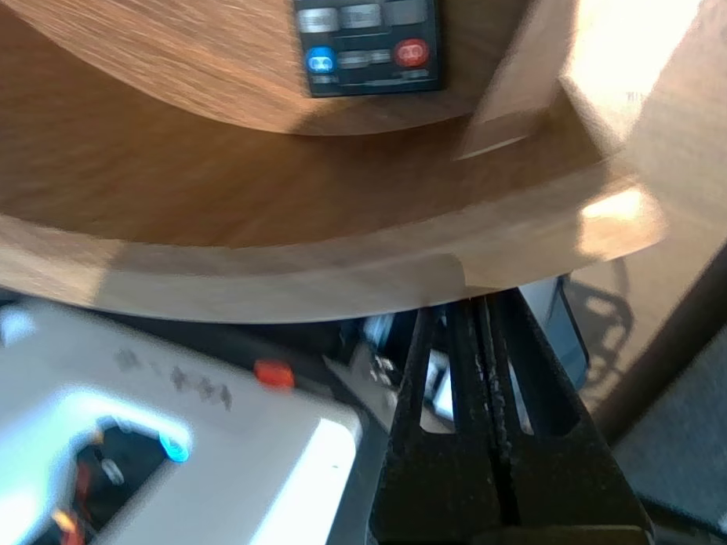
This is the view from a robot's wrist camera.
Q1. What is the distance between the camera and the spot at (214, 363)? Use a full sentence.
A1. Seen from the camera, the spot at (214, 363) lies at a depth of 28.1 centimetres.

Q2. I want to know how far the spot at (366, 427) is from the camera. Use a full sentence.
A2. Measured from the camera, the spot at (366, 427) is 27.6 centimetres away.

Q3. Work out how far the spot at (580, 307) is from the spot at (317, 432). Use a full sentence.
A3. Measured in 3D, the distance from the spot at (580, 307) to the spot at (317, 432) is 61.5 centimetres.

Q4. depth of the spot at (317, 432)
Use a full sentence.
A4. The distance from the camera to the spot at (317, 432) is 25.3 centimetres.

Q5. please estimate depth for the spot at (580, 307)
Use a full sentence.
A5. The spot at (580, 307) appears at a camera distance of 75.4 centimetres.

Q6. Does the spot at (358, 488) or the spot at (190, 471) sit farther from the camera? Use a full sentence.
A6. Of the spot at (358, 488) and the spot at (190, 471), the camera is farther from the spot at (358, 488).

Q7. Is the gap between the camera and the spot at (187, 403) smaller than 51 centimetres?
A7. yep

